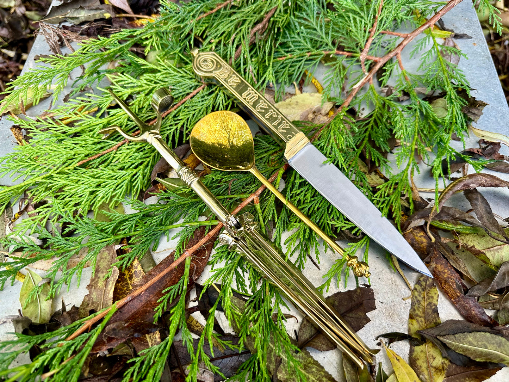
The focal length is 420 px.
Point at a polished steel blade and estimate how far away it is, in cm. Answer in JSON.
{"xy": [353, 204], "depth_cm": 27.8}
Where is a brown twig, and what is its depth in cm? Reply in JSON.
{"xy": [174, 264], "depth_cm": 26.2}
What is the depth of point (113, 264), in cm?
27.1
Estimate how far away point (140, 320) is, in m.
0.255
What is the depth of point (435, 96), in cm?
33.2
